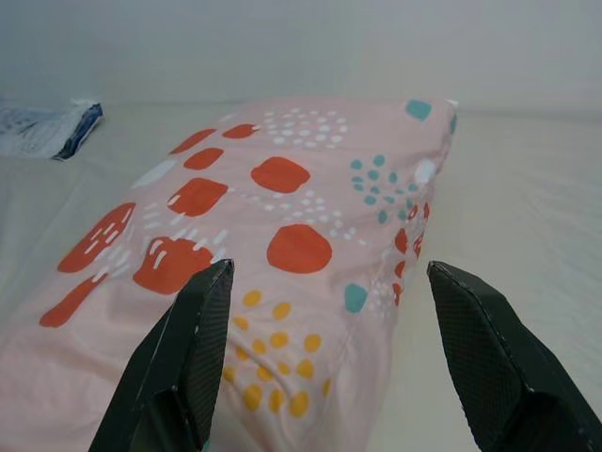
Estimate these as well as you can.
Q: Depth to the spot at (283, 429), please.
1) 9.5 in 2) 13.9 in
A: 1)
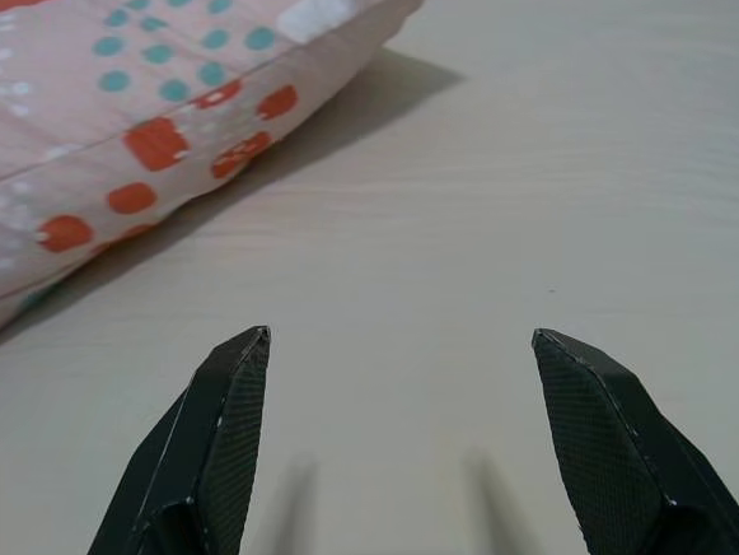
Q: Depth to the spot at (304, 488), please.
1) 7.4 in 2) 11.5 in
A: 1)
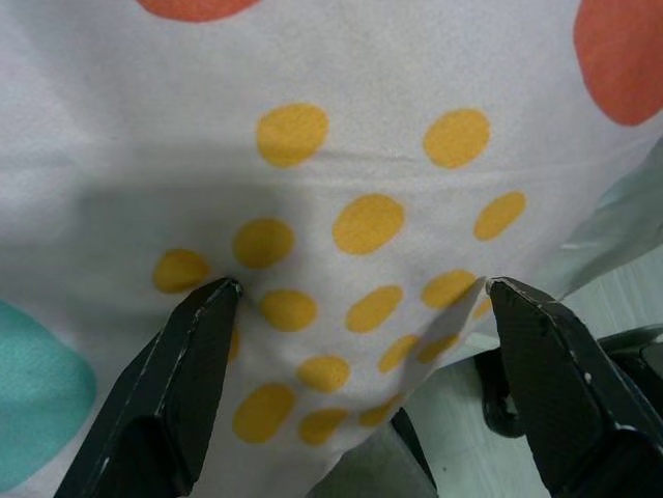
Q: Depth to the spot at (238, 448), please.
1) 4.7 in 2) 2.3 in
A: 1)
